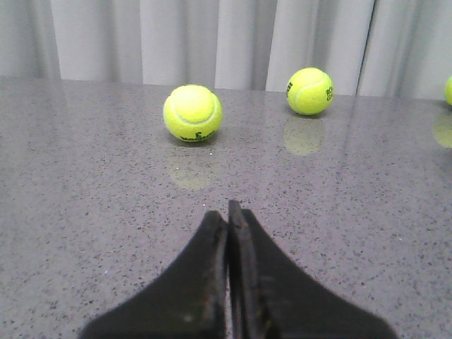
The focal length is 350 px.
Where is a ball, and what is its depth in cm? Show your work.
Position in the image: (309, 86)
Opposite edges: (286, 91), (332, 91)
Size in the image = 332 - 286 = 46 px
Actual size: about 6.4 cm
Distance = focal length * actual size / size in the image = 350 * 6.4 / 46 = 48.7 cm
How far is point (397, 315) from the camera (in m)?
0.202
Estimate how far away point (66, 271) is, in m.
0.225
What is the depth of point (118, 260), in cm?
23.5
